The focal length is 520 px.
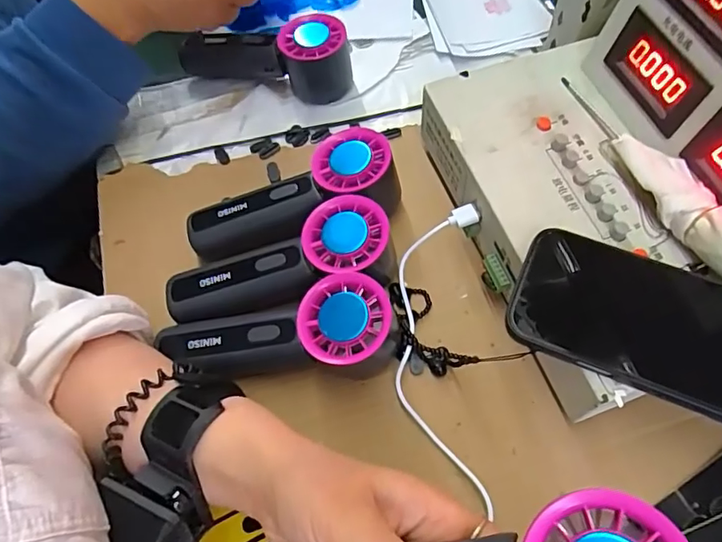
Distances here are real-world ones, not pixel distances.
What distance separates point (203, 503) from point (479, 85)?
0.319 meters

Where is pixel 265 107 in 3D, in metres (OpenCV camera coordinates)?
(-0.084, -0.144, 0.463)

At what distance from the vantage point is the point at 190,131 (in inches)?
18.23

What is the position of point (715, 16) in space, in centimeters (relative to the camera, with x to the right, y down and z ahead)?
(19.8, -14.2, 27.5)

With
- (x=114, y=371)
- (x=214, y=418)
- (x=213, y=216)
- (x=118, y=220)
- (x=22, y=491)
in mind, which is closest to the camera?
(x=22, y=491)

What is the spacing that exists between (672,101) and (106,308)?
1.211 feet

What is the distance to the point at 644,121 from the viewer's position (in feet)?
1.083

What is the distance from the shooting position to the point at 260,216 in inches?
14.69

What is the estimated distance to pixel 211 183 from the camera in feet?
1.428

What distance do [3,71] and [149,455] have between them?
296 millimetres

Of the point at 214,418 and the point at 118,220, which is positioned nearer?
the point at 214,418

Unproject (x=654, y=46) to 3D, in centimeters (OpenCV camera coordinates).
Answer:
(18.8, -14.4, 31.8)

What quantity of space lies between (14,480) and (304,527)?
4.33 inches

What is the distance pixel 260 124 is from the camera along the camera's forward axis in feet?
1.483

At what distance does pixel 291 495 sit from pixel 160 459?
93 mm

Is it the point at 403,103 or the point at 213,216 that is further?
the point at 403,103

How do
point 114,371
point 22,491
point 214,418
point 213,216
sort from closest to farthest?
point 22,491
point 214,418
point 114,371
point 213,216

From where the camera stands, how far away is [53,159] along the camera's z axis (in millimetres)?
426

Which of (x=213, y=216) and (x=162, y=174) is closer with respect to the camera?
(x=213, y=216)

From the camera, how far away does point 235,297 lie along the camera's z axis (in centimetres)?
34.8

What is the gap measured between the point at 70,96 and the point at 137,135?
7.7cm

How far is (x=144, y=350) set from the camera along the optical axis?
0.318m

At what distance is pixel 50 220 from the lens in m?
0.462
